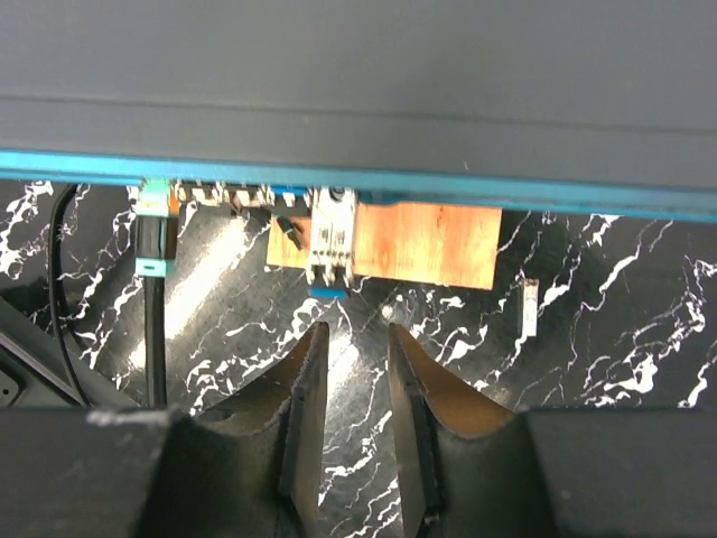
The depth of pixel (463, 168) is 12.2 cm.
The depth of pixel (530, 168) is 12.1 cm.
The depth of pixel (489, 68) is 12.0 cm.
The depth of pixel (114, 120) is 12.5 cm.
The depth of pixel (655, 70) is 11.8 cm.
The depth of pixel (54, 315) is 44.3 cm.
